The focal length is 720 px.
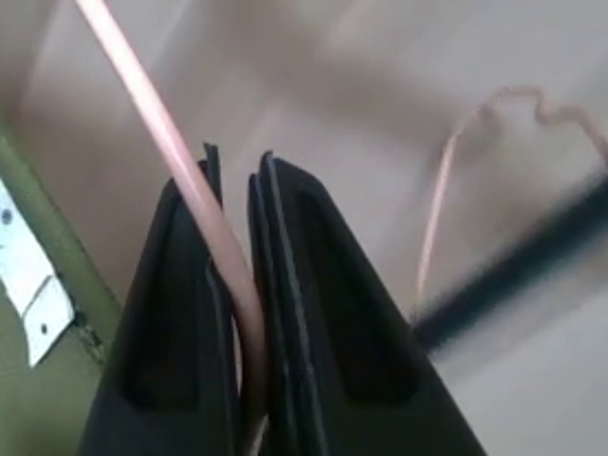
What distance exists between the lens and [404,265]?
2.287ft

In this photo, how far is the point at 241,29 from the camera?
54.9 cm

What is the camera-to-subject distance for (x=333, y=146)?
610 millimetres

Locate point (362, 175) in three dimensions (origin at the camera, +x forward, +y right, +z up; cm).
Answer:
(62.5, 4.8, 4.5)

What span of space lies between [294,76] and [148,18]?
0.411ft

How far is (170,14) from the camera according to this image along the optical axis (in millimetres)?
549

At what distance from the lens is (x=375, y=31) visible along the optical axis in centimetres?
53.3

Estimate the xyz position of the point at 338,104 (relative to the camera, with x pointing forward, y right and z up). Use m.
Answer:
(0.579, 0.026, 0.098)

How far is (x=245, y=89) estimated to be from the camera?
58.4 centimetres

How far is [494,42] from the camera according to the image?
0.53 metres

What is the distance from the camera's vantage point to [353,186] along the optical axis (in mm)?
633

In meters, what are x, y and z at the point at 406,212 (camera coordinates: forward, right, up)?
(0.647, 0.087, 0.014)

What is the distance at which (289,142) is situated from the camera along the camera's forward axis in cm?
61.7
